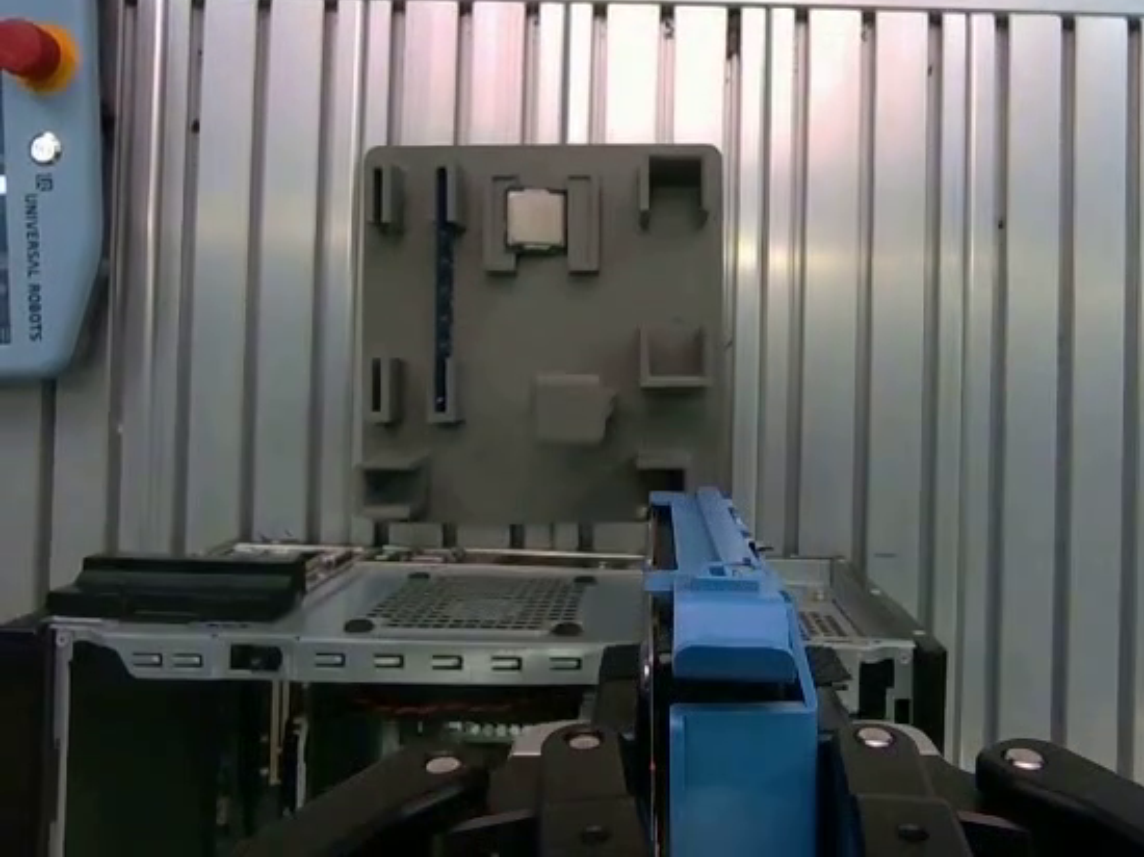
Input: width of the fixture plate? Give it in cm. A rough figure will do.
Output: About 21 centimeters.
